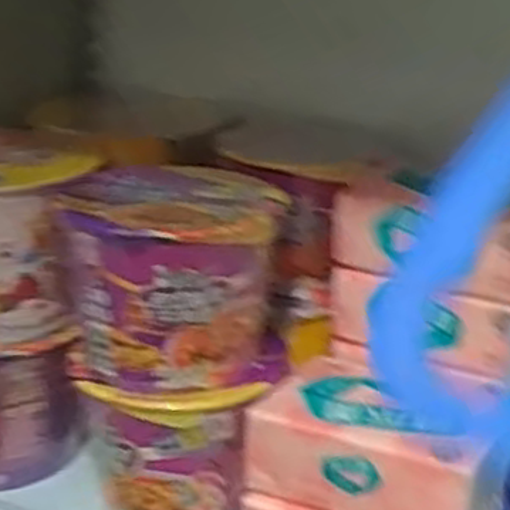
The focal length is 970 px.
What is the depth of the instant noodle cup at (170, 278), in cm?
59.3
